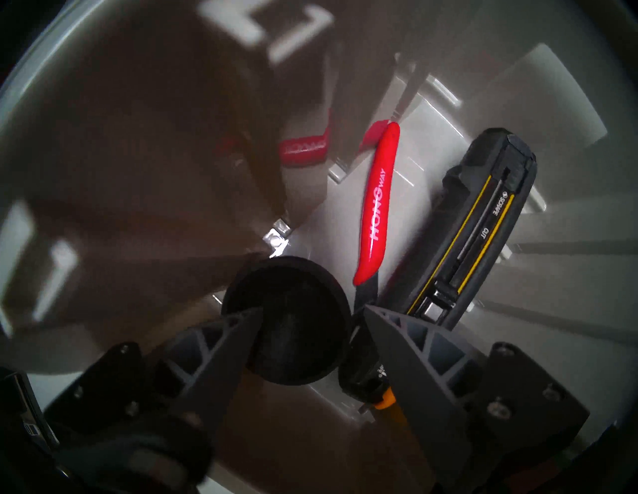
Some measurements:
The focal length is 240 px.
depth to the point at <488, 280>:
147 mm
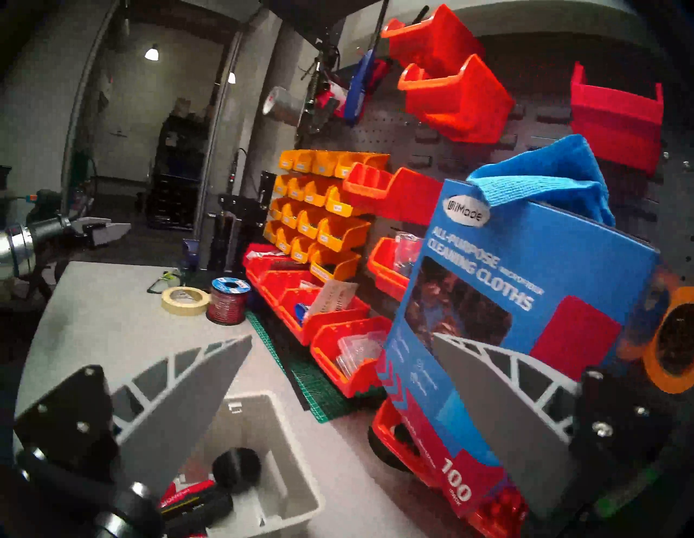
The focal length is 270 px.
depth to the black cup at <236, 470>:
260 mm
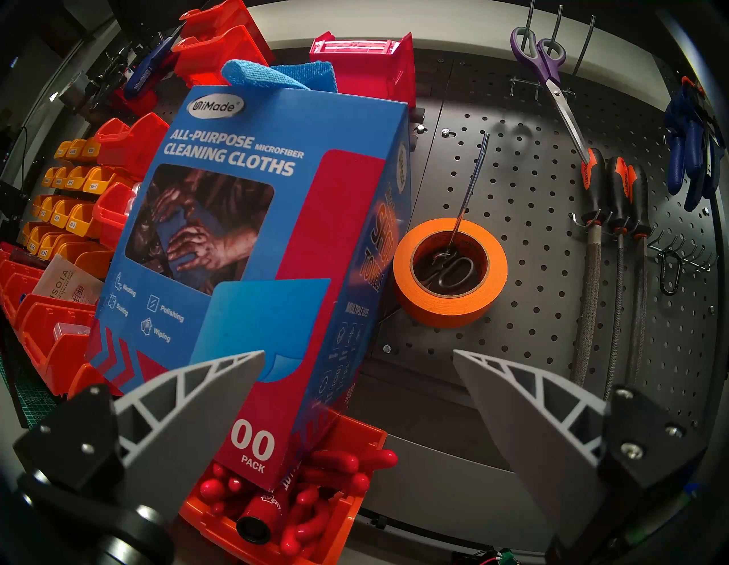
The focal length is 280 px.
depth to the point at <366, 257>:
173 mm
